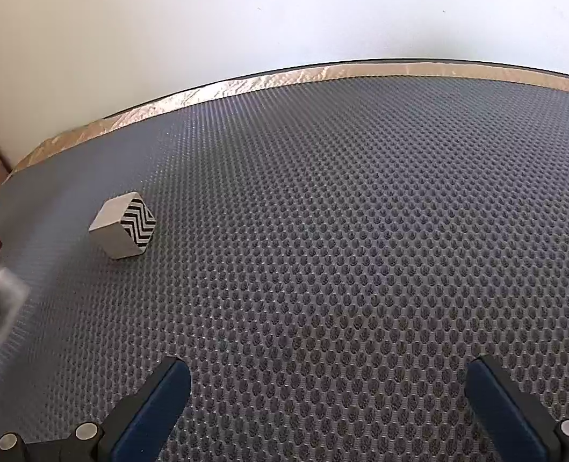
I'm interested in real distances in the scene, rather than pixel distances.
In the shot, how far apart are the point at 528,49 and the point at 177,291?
513 mm

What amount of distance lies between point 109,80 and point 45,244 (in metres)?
0.344

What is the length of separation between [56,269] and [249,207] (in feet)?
0.652

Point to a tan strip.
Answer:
(384, 71)

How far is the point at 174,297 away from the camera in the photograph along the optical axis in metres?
0.162

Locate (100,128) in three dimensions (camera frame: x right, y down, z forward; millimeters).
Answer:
(-340, -192, 519)

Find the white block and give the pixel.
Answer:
(7, 294)

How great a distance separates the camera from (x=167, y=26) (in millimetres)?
412

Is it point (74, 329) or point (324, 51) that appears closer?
point (74, 329)

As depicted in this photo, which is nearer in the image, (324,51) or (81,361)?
(81,361)

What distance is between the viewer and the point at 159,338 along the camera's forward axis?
147mm

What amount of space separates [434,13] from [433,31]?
0.027 meters

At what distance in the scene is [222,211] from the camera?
20.4 centimetres

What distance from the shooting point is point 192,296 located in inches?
6.20

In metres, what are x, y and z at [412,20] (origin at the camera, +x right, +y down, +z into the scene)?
(0.158, -0.288, 0.355)

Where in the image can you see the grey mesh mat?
[384,220]

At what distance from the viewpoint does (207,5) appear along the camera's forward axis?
15.10 inches

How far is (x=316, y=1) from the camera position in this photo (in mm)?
367

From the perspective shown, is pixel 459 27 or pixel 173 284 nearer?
pixel 173 284

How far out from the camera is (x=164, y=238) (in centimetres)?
20.4
